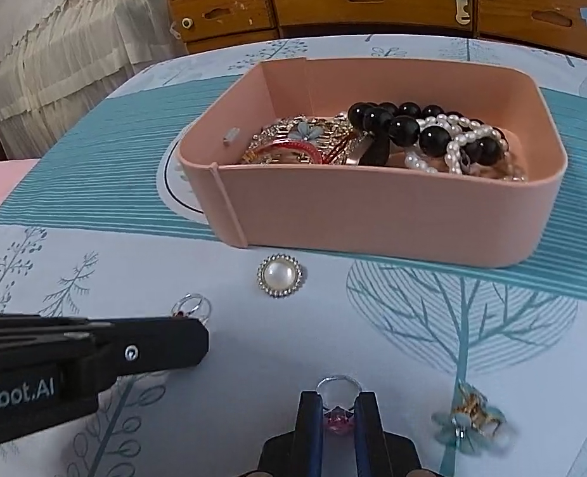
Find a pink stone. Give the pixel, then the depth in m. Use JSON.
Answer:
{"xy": [340, 418], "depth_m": 0.124}

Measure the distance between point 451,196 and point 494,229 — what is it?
1.04 inches

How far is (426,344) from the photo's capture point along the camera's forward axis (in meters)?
0.15

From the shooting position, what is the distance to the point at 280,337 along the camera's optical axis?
0.17m

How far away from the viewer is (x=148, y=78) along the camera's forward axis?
0.55m

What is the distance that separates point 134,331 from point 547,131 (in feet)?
0.70

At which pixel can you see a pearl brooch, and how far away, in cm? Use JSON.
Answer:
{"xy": [280, 275], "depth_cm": 18.7}

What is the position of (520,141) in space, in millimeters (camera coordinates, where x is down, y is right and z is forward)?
(-72, 150, 230)

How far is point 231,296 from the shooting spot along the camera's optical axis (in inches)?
7.48

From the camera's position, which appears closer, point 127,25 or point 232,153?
point 232,153

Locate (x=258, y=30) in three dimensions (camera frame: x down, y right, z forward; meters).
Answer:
(-0.705, -0.126, 1.192)

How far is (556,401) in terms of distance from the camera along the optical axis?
0.381ft

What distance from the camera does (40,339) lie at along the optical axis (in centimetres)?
9.8

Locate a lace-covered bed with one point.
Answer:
[64, 21]

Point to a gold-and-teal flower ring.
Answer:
(473, 418)

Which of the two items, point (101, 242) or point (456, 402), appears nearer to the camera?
point (456, 402)

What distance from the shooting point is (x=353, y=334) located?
0.16m

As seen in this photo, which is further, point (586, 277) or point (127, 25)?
point (127, 25)

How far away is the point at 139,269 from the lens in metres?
0.22

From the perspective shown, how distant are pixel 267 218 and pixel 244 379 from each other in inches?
3.02

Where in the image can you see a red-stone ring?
(191, 307)

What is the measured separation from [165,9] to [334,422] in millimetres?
1692

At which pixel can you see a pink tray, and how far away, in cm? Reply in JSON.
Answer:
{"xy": [381, 212], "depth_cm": 16.5}
